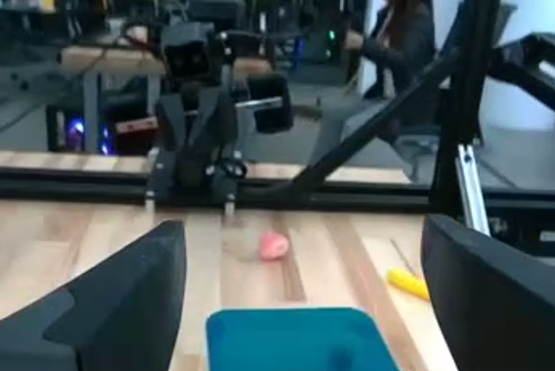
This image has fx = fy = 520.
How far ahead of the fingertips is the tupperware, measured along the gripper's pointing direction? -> 23.6 centimetres
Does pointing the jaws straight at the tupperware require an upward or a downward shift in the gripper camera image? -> Down
